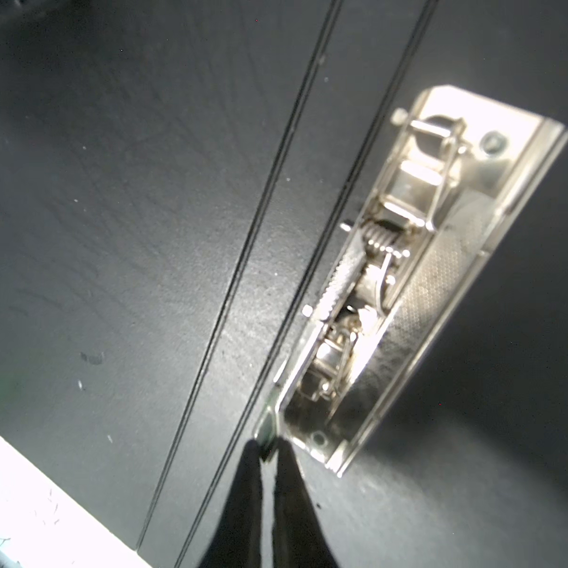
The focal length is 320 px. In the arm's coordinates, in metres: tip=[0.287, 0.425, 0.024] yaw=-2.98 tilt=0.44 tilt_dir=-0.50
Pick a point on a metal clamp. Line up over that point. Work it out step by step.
Metal clamp: pixel (412, 275)
Spot straight below the gripper: (280, 430)
Gap right in the picture ≈ 0.036 m
Gap up in the picture ≈ 0.053 m
Picture right, in the arm's axes = (cos(yaw), sin(yaw)) = (cos(-2.98), sin(-2.98)) = (-0.987, -0.161)
Picture up, in the arm's axes = (-sin(yaw), cos(yaw)) = (0.161, -0.987)
Move = gap right · picture right + gap up · picture up = 0.036 · (-0.987, -0.161) + 0.053 · (0.161, -0.987) = (-0.027, -0.058) m
Target = tip + move = (0.287, 0.425) + (-0.027, -0.058) = (0.260, 0.367) m
Length of the move = √((-0.027)² + (-0.058)²) = 0.064 m
Lined up already (within 0.02 m)? 0.064 ≥ 0.02, so no
